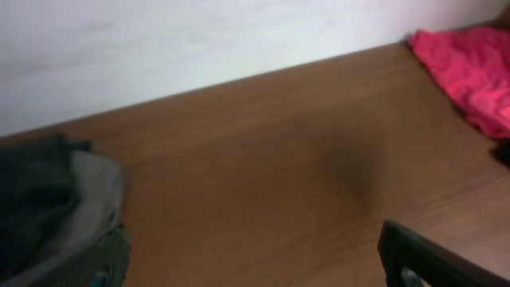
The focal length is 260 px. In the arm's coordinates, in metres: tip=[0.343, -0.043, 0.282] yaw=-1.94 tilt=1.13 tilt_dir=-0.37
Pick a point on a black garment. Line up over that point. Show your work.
Black garment: pixel (40, 199)
Where the gripper would land: below the image
Error right in the image ≈ -0.254 m
Error up in the image ≈ 0.103 m
Image right, in the arm's axes = (cos(yaw), sin(yaw)) = (cos(-1.94), sin(-1.94)) = (-0.361, -0.933)
Image up, in the arm's axes = (-sin(yaw), cos(yaw)) = (0.933, -0.361)
Move = error right × image right + error up × image up = -0.254 × (-0.361, -0.933) + 0.103 × (0.933, -0.361) = (0.188, 0.200) m
Target = tip + move = (0.343, -0.043) + (0.188, 0.200) = (0.531, 0.157) m
Distance to move = √(0.188² + 0.200²) = 0.274 m
Lined up to begin with (within 0.02 m)? 0.274 ≥ 0.02, so no
